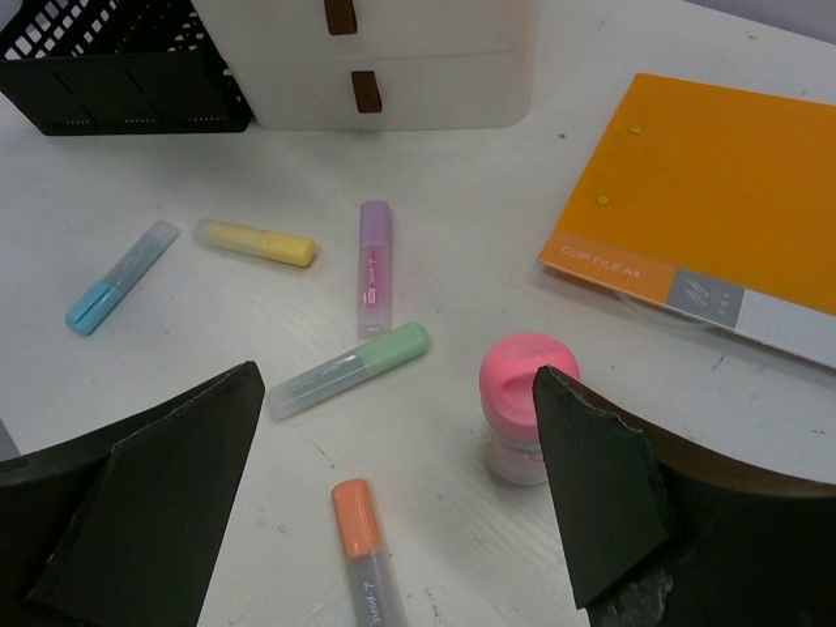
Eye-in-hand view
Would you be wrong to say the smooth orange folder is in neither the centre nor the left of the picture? No.
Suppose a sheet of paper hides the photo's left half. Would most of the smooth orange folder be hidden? No.
